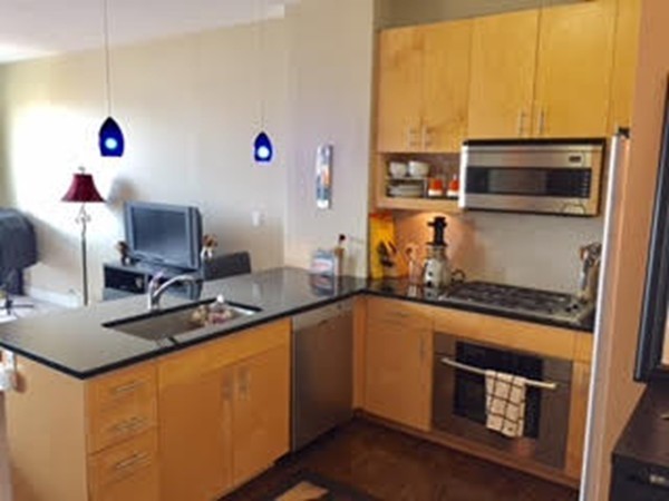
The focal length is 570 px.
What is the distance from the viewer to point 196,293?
315 cm

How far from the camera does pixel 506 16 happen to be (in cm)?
305

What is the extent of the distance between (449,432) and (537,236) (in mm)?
1252

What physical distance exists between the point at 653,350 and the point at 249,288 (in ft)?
7.20

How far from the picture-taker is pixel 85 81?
587 centimetres

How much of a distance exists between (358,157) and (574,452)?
2.06 m

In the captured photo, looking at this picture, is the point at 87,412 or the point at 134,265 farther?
the point at 134,265

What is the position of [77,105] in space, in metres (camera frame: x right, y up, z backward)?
(-2.71, 1.54, -6.00)

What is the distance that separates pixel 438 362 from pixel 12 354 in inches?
82.6

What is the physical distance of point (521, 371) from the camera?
2.93 m

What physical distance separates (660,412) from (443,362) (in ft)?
5.61

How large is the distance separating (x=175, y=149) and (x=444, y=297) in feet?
10.3

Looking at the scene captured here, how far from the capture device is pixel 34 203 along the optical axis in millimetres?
6730

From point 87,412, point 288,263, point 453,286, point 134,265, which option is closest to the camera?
point 87,412

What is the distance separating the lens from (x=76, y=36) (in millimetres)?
5055

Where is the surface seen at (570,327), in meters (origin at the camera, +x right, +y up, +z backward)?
(1.14, -0.37, -2.74)

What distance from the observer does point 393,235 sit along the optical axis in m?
3.81

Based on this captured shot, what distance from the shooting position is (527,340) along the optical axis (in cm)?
288

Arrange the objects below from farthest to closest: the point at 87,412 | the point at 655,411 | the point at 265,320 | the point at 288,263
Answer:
the point at 288,263, the point at 265,320, the point at 87,412, the point at 655,411

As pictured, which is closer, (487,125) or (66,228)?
(487,125)

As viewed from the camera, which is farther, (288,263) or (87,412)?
(288,263)

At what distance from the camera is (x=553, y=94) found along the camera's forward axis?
9.63ft

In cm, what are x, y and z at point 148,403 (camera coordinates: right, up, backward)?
(-73, -61, -224)
